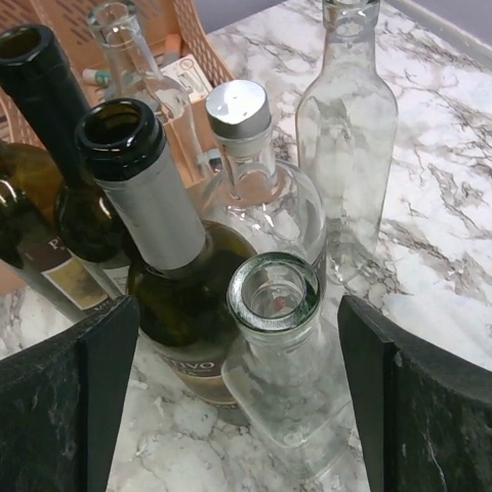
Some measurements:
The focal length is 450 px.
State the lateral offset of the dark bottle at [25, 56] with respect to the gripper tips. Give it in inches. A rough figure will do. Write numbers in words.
three inches to the left

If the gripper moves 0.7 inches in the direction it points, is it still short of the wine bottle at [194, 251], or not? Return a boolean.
true

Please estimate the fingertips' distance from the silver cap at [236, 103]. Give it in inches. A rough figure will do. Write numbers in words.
five inches

